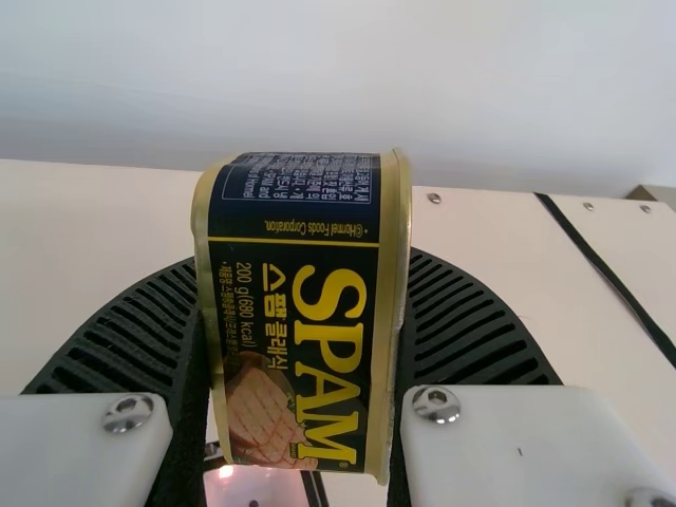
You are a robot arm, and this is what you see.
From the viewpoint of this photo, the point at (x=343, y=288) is 92 mm away.
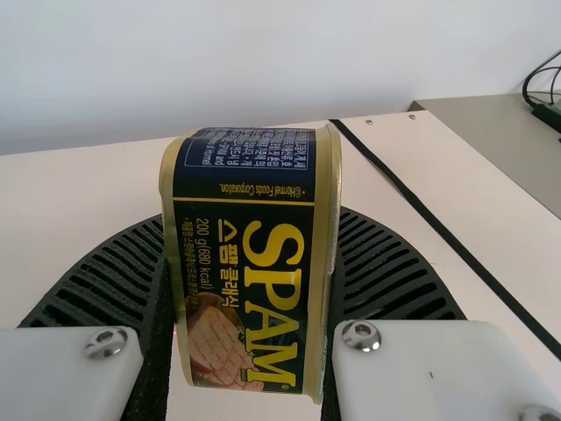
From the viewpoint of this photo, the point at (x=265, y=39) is 451 mm away.
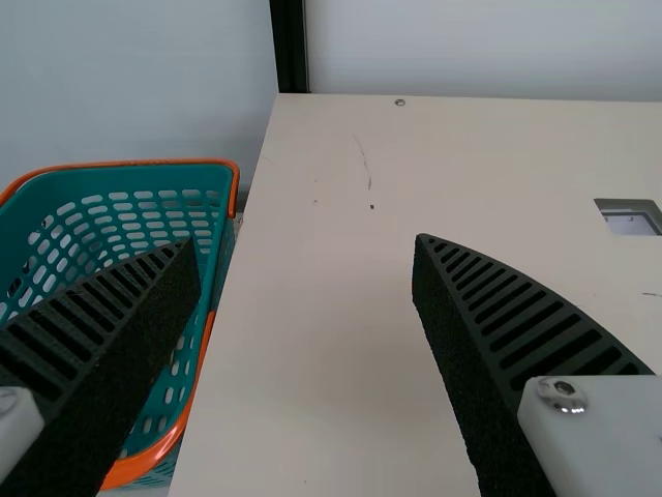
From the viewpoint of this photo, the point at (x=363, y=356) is 301 mm away.
